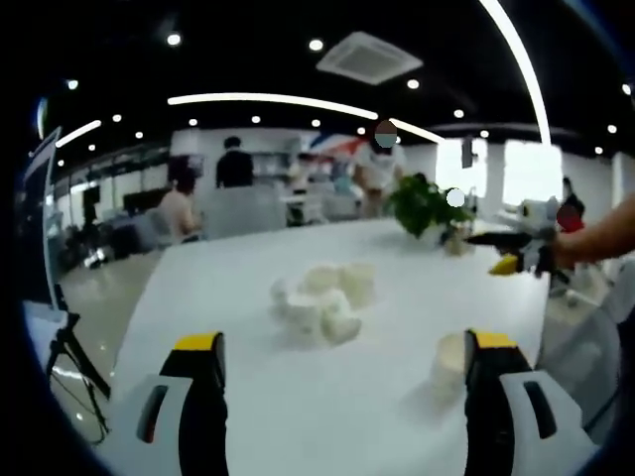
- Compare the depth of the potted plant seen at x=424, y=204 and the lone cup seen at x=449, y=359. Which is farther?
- the potted plant
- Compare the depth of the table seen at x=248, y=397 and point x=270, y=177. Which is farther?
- point x=270, y=177
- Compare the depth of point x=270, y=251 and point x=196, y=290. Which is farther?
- point x=270, y=251
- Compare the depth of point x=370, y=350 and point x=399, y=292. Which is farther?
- point x=399, y=292
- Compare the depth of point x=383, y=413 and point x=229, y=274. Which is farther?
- point x=229, y=274
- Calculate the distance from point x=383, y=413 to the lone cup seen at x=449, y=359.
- 0.110 metres
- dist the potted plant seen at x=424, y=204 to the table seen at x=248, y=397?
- 0.788 metres
